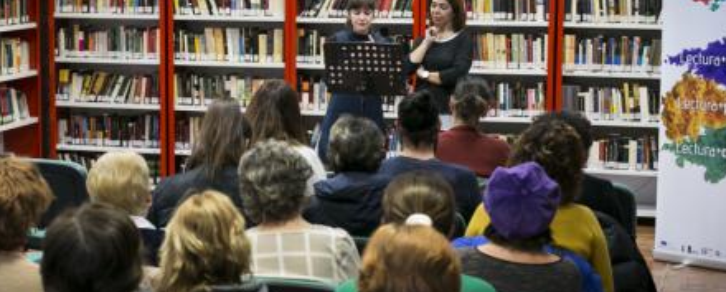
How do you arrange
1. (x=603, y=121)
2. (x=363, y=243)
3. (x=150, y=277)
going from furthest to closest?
(x=603, y=121)
(x=363, y=243)
(x=150, y=277)

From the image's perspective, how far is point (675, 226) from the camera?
8.57m

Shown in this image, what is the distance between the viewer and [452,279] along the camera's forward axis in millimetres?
3071

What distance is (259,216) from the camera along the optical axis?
170 inches

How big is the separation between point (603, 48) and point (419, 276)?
7.10 m

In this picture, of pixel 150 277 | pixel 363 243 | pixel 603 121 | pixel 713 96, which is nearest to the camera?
pixel 150 277

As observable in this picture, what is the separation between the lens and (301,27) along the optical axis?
10.5m

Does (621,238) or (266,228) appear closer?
(266,228)

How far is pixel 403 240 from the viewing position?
307cm

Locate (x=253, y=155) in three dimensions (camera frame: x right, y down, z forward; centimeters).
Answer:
(-34, 3, 438)

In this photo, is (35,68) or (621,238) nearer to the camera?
(621,238)

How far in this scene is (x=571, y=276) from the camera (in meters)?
3.97

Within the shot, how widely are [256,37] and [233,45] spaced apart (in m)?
0.20

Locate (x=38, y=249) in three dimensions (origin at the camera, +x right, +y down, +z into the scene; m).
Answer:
(-1.11, 0.36, 4.75)

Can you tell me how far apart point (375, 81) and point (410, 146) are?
6.67ft

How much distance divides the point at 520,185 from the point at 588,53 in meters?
6.16

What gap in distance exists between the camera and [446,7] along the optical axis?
851cm

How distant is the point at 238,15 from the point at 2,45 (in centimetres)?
182

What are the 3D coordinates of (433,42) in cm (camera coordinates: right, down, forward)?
(43, -63, 854)

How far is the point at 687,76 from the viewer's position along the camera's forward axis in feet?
27.5

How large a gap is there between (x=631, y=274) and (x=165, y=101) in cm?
629

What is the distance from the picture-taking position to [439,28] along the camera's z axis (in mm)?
8609

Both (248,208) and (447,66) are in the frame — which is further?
(447,66)
